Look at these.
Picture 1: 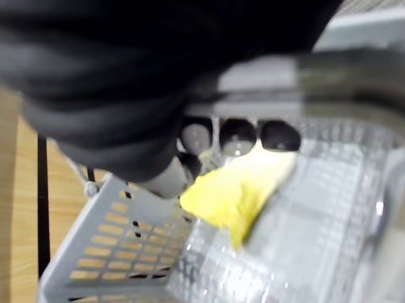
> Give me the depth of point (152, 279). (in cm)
32.3 centimeters.
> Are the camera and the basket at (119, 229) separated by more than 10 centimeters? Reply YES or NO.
YES.
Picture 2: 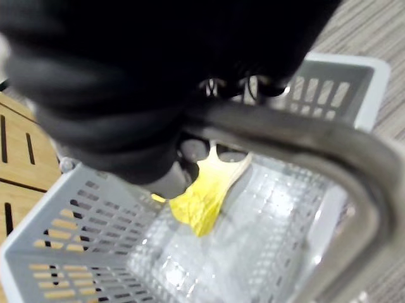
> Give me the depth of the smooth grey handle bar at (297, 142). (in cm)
5.3 centimeters.
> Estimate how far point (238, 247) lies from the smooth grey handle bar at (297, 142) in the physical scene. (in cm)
29.8 centimeters.
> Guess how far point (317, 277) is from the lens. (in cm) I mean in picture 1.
25.9 centimeters.
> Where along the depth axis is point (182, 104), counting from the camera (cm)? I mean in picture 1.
6.7 centimeters.
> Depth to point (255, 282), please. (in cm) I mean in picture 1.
28.8 centimeters.
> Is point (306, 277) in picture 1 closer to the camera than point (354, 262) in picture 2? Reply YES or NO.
NO.
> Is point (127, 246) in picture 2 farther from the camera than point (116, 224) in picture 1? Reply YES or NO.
YES.
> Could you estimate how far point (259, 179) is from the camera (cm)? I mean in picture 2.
33.6 centimeters.
